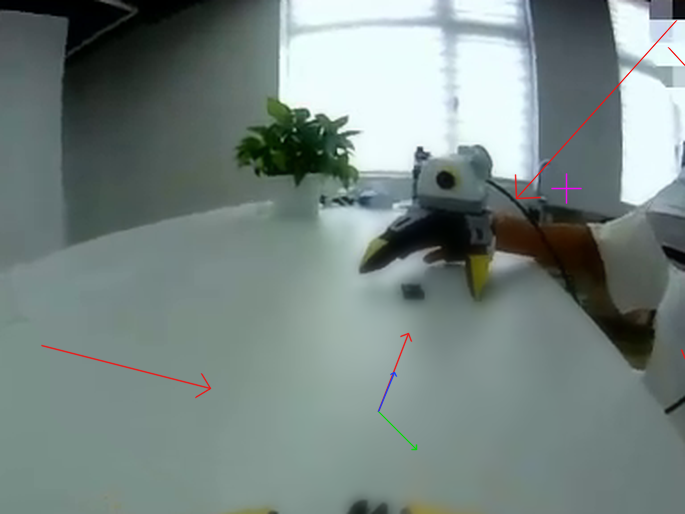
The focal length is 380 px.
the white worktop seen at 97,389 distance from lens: 18.3 centimetres
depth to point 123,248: 69.0 centimetres
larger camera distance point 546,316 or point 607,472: Point 546,316
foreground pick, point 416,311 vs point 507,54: Point 416,311
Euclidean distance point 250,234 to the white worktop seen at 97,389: 58.9 centimetres
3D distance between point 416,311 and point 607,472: 21.1 centimetres
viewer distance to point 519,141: 229.2 centimetres
